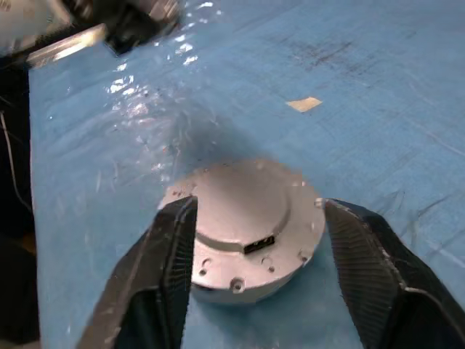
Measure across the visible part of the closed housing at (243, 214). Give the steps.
Actual span ≈ 8.4 cm
Edges: (222, 163), (276, 290)
Span in pixels = √((276 - 222)² + (290 - 163)²) = 138 px
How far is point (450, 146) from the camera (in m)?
0.205
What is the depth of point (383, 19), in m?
0.350
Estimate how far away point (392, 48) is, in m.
0.304
